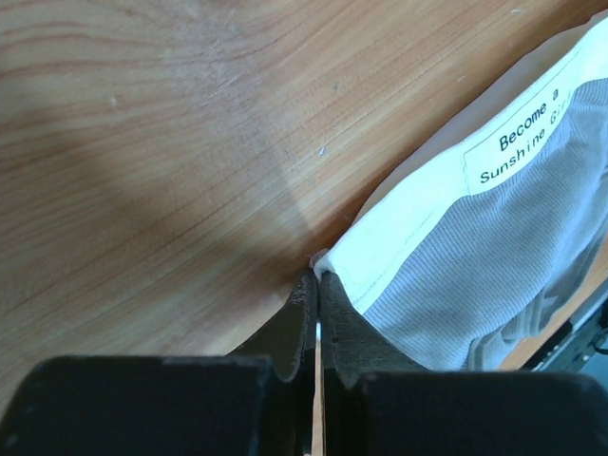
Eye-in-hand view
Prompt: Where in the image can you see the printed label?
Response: column 521, row 132

